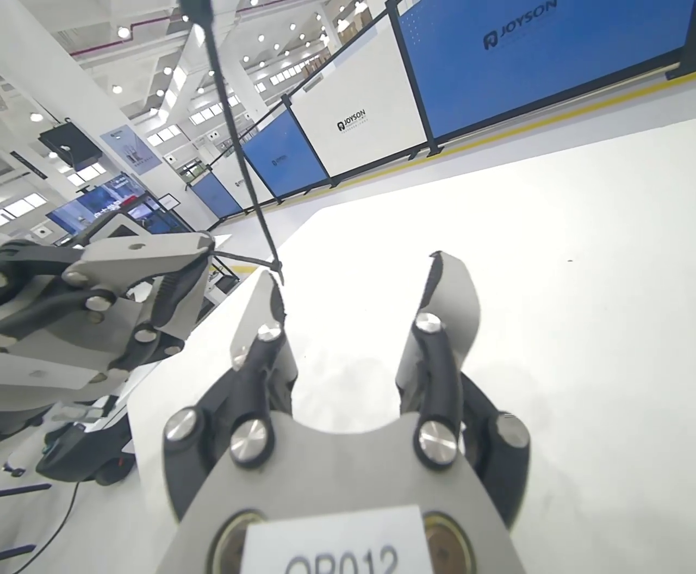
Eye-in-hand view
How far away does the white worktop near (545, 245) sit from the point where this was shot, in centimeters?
The depth is 24 centimeters.
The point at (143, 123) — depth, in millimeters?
Looks like 4756 millimeters.
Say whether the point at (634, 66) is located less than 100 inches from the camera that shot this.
yes
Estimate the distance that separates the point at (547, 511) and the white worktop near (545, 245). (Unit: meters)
Around 0.21 meters, point to point.
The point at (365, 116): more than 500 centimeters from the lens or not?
no
